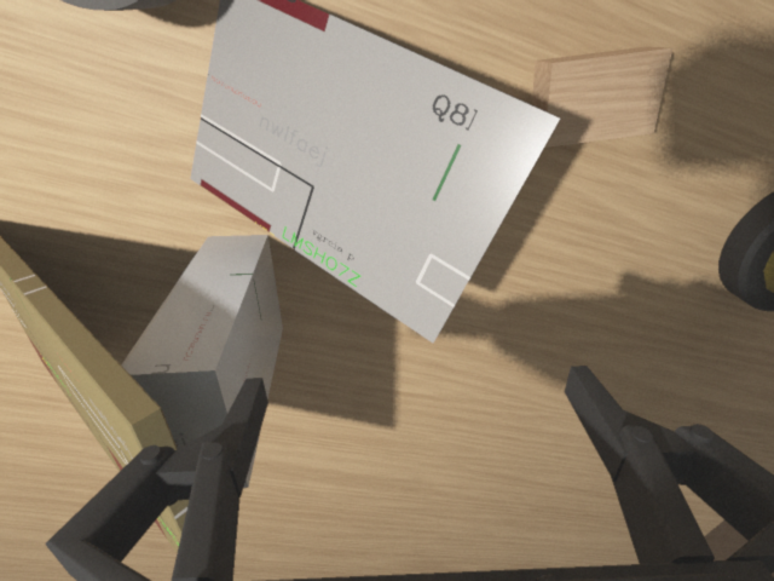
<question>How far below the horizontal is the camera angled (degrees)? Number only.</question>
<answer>58</answer>
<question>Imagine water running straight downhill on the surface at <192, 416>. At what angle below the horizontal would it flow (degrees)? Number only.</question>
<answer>0</answer>
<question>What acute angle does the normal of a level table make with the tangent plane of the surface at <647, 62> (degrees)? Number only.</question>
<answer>90</answer>
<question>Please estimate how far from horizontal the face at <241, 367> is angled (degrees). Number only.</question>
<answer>90</answer>
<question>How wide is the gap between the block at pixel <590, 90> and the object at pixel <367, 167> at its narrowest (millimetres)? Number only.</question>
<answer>26</answer>
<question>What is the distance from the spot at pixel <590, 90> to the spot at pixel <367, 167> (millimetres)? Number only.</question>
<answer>117</answer>
